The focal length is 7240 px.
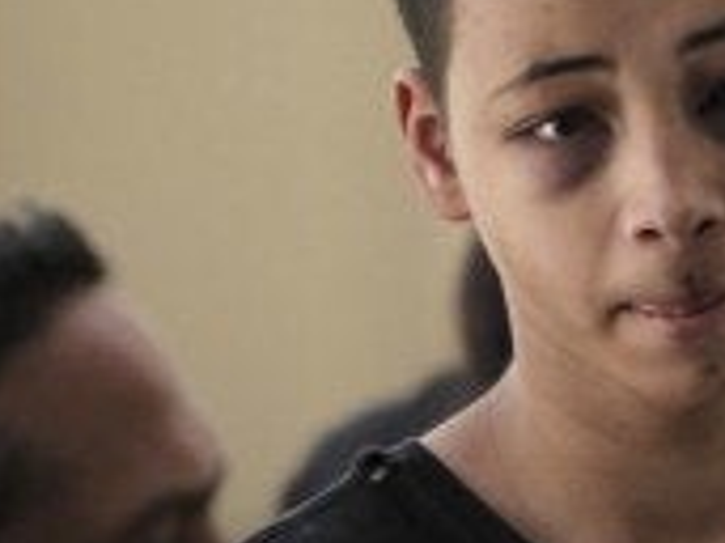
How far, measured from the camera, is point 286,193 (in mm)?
10054

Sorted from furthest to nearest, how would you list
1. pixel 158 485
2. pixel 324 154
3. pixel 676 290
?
pixel 324 154, pixel 676 290, pixel 158 485

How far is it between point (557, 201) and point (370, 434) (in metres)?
3.58

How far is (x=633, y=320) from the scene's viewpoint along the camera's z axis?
4.68m

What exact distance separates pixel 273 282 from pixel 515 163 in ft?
17.2

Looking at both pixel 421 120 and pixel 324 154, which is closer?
pixel 421 120

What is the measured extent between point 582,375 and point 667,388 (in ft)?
0.26

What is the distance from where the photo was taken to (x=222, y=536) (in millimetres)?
3202

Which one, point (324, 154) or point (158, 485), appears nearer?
point (158, 485)

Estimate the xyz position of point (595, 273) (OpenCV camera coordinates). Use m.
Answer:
(0.15, 0.00, 4.68)

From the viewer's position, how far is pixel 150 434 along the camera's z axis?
3.05 m

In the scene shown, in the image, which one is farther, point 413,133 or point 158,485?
point 413,133

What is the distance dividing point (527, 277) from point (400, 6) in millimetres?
347

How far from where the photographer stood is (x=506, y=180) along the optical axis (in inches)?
187

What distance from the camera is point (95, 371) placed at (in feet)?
9.81

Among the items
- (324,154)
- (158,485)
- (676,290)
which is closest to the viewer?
(158,485)

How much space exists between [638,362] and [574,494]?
117 millimetres

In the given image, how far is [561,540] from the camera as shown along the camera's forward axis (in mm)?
4721

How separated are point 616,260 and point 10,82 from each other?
2974 millimetres

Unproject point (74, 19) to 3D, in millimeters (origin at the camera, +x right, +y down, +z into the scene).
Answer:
(-372, -326, 9382)

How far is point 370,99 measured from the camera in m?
10.1

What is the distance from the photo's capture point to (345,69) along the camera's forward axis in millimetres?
10241

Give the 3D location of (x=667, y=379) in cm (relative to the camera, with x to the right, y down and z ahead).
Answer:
(20, 7, 468)
